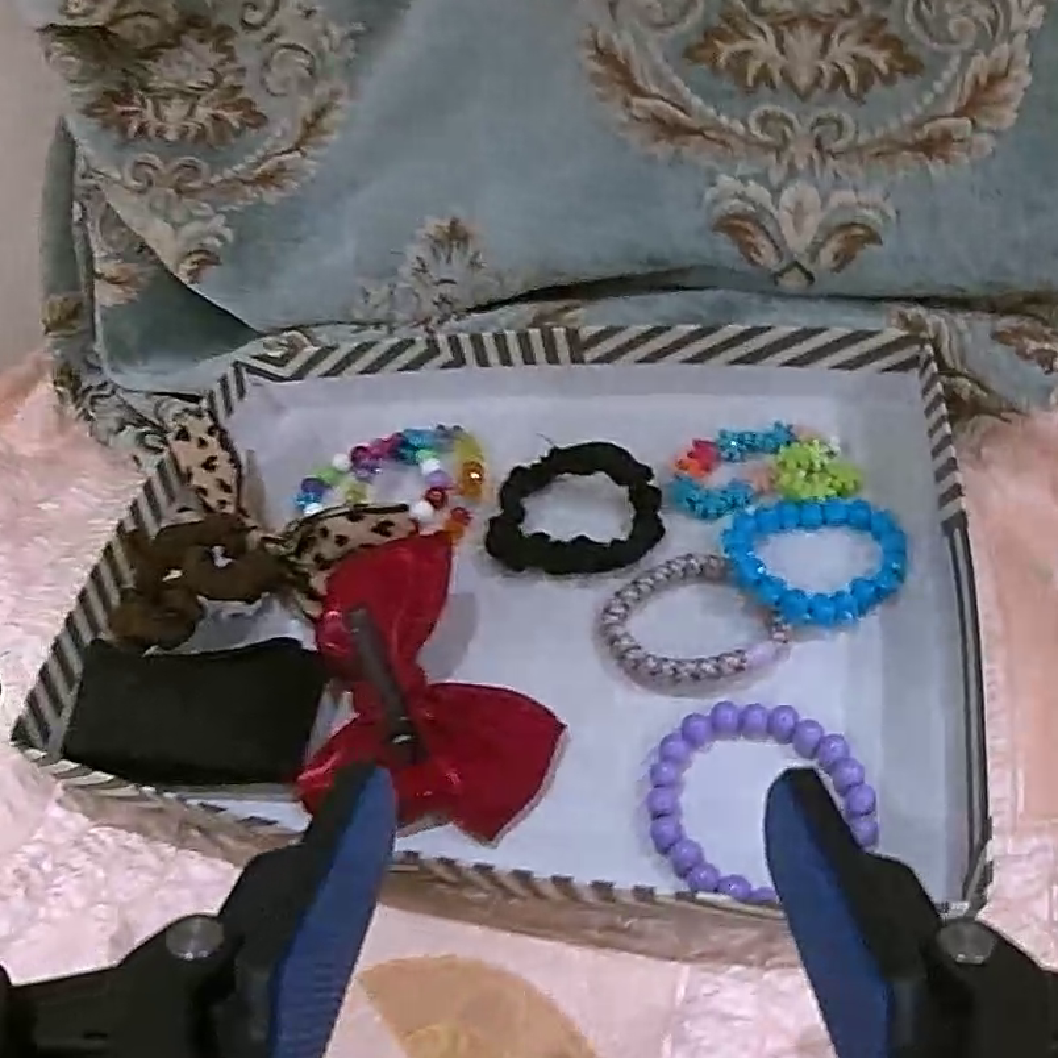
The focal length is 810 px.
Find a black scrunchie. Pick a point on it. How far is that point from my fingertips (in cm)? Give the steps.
Where the fingertips would meet: pixel (579, 794), depth ≈ 12.9 cm
Black scrunchie: pixel (509, 544), depth ≈ 30.1 cm
Forward = object depth - fingertip depth = 30.1 - 12.9 = 17.2 cm
Right of the fingertips ≈ -2.4 cm
Down from the fingertips ≈ -4.7 cm
Straight-line distance = sqrt(forward^2 + right^2 + down^2) = sqrt(17.2^2 + (-2.4)^2 + (-4.7)^2) = 18.0 cm
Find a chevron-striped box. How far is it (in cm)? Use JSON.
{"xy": [896, 680], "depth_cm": 24.1}
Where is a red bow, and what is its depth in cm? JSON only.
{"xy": [479, 752], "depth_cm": 24.2}
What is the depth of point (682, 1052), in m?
0.182
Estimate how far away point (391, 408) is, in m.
0.369
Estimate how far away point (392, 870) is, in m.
0.217
